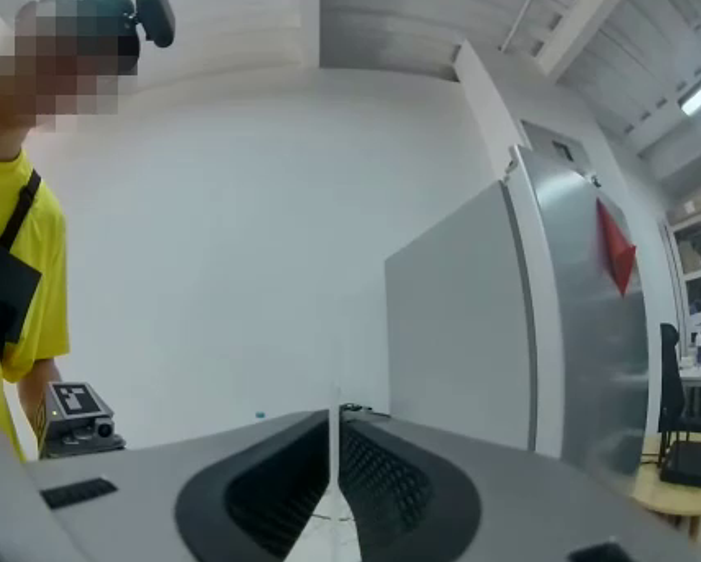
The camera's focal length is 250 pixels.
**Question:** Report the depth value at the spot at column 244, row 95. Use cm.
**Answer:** From the viewpoint of this photo, the spot at column 244, row 95 is 112.3 cm away.

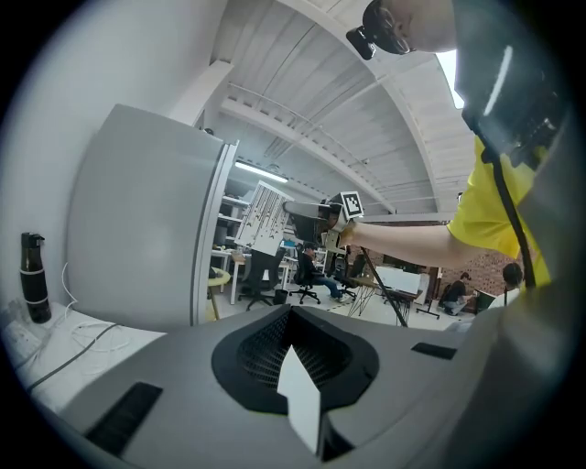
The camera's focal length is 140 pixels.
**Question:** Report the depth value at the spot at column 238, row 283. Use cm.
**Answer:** From the viewpoint of this photo, the spot at column 238, row 283 is 278.7 cm away.

